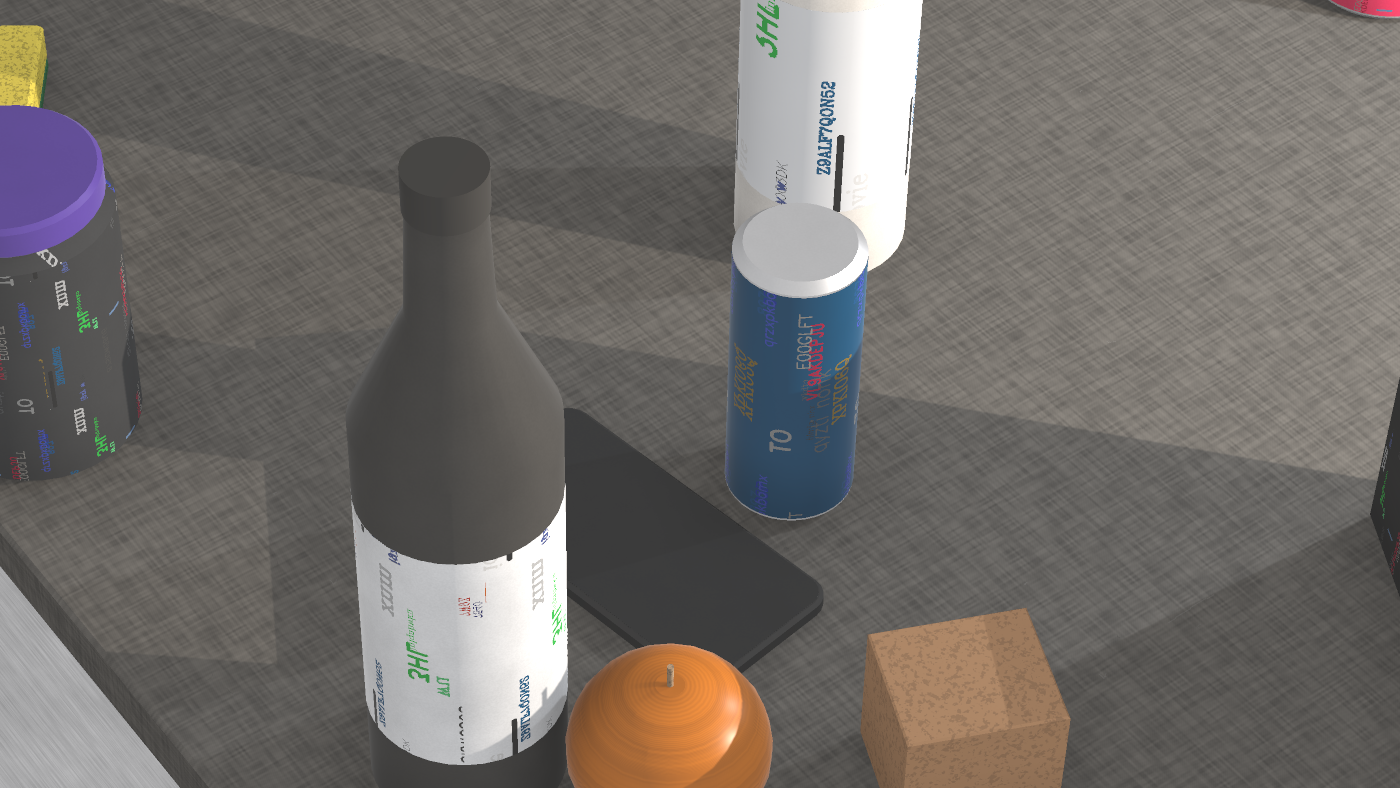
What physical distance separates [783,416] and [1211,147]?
31.8 centimetres

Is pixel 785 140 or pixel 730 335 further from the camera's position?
pixel 785 140

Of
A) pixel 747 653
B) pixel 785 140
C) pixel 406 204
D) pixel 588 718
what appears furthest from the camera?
pixel 785 140

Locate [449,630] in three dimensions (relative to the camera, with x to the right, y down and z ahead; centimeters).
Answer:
(-8.9, 8.4, 129.2)

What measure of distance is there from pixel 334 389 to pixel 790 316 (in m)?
0.234

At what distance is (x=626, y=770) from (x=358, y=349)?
0.995 feet

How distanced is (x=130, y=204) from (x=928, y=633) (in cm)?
45.4

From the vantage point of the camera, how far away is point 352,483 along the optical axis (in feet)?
4.188

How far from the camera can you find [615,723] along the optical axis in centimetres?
132.9

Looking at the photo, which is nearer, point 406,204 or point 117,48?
point 406,204

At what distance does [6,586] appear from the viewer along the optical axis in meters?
2.693

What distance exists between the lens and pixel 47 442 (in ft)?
4.841

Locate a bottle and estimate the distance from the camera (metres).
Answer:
(459,509), 1.248 metres

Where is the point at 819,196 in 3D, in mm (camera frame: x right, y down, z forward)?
(51, -84, 1556)

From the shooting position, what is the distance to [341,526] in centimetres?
148.3

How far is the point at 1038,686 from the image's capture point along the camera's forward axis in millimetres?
1353

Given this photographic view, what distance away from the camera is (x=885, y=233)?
158.7 centimetres

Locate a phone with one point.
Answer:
(670, 557)

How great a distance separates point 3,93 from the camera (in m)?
1.632
